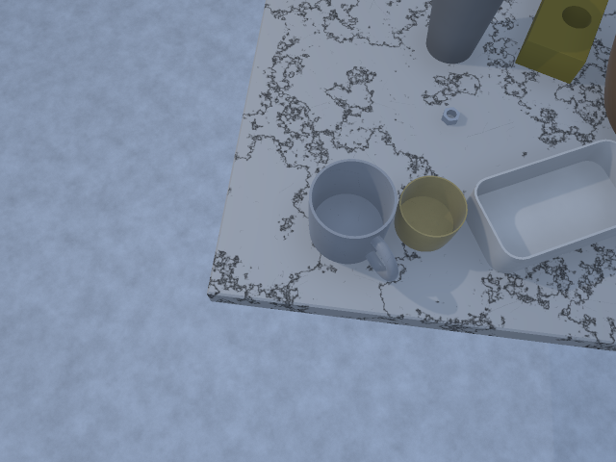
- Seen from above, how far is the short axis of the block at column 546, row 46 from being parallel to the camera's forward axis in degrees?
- approximately 64°
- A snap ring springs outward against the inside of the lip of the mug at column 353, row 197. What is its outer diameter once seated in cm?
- approximately 7.0 centimetres
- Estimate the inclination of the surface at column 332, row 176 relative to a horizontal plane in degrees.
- approximately 89°
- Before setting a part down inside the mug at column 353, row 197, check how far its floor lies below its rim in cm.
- approximately 6.2 centimetres
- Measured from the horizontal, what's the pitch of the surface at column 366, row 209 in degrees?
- approximately 0°
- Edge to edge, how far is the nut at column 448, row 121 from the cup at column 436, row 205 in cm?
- approximately 8.8 centimetres
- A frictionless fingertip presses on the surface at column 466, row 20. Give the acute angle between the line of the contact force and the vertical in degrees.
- approximately 84°
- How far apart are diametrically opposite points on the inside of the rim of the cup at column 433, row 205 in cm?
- approximately 5.8 centimetres
